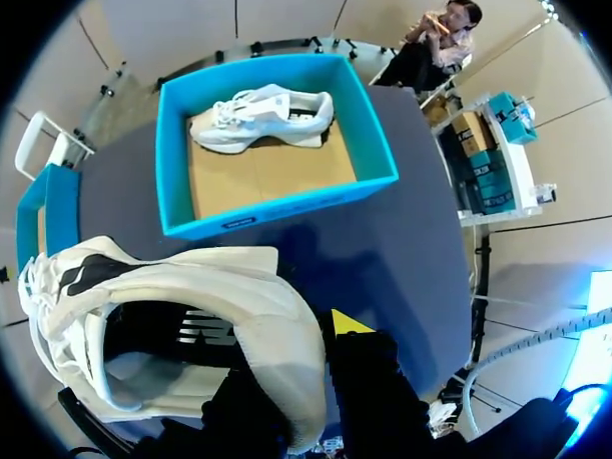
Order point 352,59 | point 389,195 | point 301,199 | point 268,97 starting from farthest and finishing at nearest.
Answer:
point 352,59
point 389,195
point 268,97
point 301,199

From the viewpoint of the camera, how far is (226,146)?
14.89 inches

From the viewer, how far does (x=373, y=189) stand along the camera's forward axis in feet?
1.18

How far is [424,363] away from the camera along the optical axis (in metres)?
0.45

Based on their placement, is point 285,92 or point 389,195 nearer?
point 285,92

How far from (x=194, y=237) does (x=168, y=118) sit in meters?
0.23

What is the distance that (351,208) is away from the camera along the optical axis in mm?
446

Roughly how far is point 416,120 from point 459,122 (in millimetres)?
946

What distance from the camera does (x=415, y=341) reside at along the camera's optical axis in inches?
17.70

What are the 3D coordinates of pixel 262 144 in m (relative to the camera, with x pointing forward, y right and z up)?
(0.420, -0.093, 0.182)

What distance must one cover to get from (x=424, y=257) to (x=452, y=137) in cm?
125.1

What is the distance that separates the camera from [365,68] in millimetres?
1444

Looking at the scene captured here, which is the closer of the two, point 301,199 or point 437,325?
point 301,199

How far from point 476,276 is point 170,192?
216.6cm

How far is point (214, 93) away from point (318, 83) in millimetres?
238

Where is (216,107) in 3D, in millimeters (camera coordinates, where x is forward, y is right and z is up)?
(321, -169, 228)

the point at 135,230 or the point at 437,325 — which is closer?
the point at 135,230

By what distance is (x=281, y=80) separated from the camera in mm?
377

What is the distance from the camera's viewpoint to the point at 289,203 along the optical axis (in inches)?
11.48

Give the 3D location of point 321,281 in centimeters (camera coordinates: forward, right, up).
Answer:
(42.2, 3.0, -10.7)

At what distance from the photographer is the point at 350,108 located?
38.2 centimetres

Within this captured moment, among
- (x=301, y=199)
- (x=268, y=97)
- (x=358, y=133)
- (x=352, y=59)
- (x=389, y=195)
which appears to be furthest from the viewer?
(x=352, y=59)

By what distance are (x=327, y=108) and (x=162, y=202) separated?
1.013 ft
